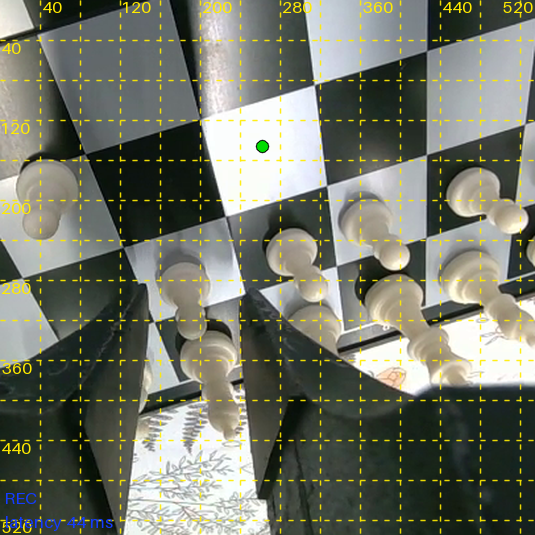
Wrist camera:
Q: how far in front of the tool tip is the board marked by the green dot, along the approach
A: 28 millimetres
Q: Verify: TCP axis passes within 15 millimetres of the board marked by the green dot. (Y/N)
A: N
